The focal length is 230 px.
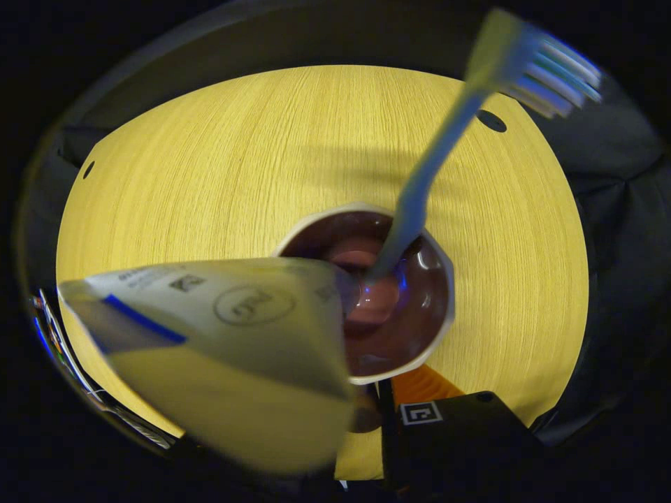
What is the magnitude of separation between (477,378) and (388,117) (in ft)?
1.15

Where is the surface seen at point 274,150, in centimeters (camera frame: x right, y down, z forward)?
(-7.0, -12.4, 21.6)

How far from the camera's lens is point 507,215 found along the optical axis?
0.19m

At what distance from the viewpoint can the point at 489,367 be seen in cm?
16.1

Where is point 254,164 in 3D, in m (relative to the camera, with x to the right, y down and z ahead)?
(-0.089, -0.105, 0.214)

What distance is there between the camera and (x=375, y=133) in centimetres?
21.4

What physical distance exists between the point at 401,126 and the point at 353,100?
0.251 feet

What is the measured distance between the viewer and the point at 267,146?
21.7cm

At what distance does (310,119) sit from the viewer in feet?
0.72

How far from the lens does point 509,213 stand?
194 mm

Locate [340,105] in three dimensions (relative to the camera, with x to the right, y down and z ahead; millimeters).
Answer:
(-1, -204, 222)

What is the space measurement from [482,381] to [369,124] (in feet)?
1.15

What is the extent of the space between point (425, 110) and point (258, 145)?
0.21 meters

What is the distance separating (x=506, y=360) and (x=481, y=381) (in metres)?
0.04

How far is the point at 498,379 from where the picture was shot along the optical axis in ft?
0.51

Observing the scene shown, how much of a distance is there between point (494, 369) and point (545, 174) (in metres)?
0.32

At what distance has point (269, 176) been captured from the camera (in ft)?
0.69

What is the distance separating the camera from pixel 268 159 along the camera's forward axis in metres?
0.21
